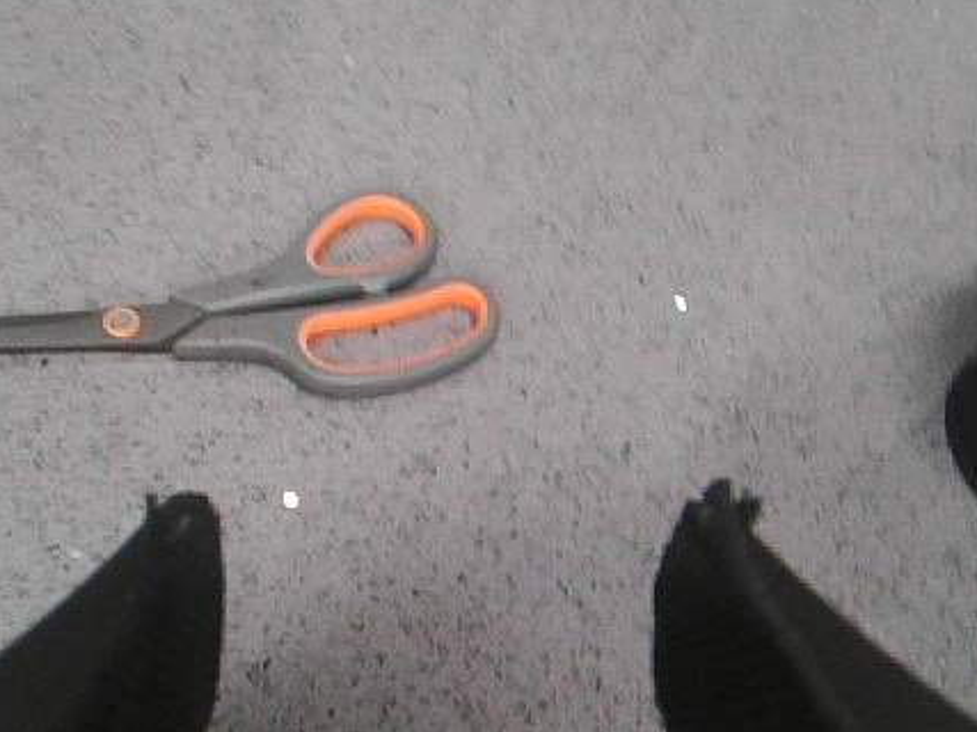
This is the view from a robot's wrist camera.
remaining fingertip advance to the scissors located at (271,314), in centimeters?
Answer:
~23.6 cm
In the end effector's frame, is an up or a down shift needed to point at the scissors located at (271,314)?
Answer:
down
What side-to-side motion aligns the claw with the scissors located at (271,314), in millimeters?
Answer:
54 mm to the left
